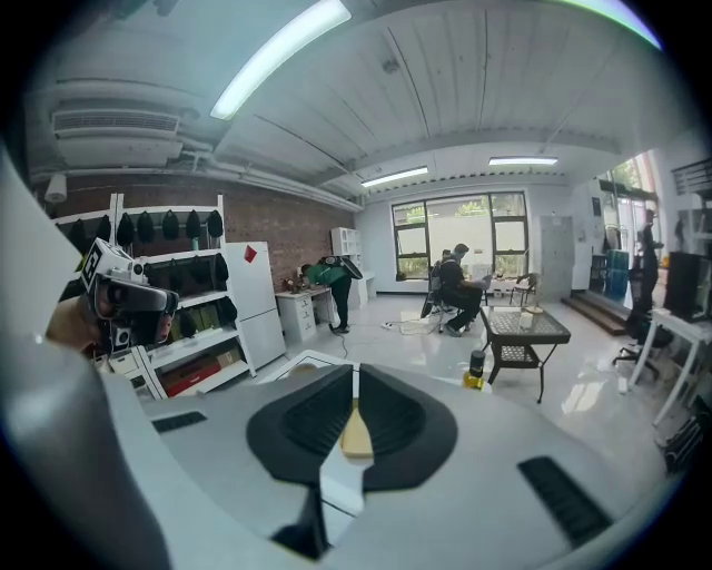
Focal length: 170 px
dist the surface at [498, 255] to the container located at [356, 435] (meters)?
About 4.647 meters, straight-line.
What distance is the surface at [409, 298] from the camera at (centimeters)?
Somewhere near 406.0 centimeters.
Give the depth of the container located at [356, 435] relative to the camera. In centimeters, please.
Its depth is about 33.8 centimeters.
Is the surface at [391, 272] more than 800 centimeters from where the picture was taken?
No
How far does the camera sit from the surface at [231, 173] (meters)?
1.648 meters.
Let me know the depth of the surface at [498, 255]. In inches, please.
Looks like 128.7 inches.
